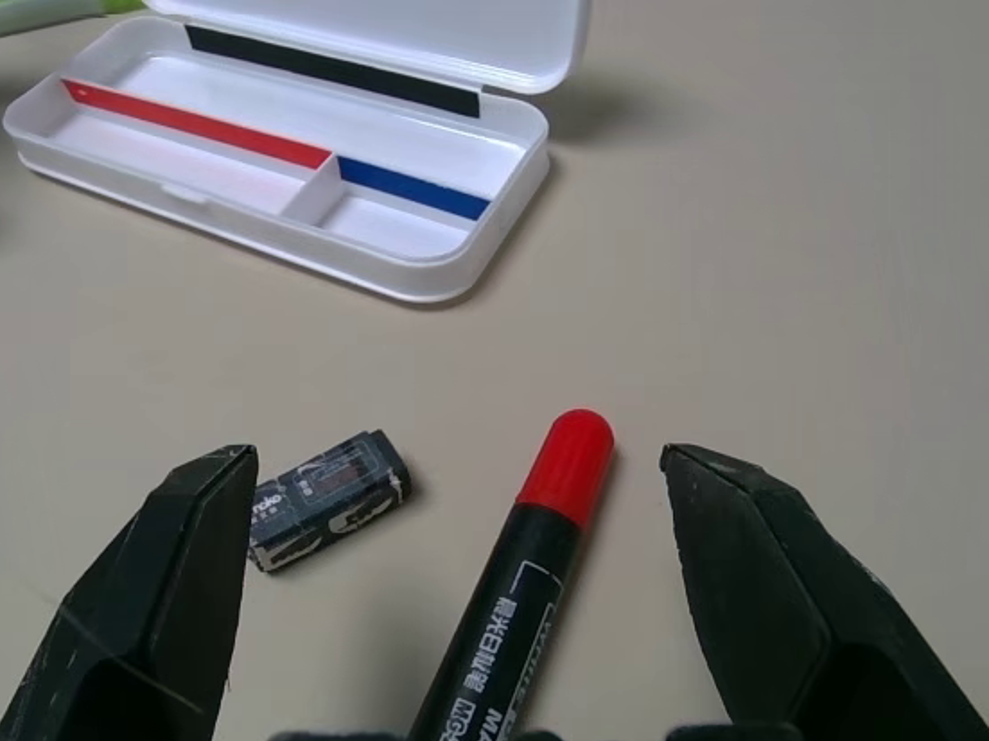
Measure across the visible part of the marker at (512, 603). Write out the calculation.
Actual size ≈ 1.8 cm
Edges: (474, 590), (552, 618)
Size in pixels = sqrt((552 - 474)^2 + (618 - 590)^2) = 83 px
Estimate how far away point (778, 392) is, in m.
0.187
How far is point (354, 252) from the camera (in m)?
0.209
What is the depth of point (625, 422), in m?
0.186
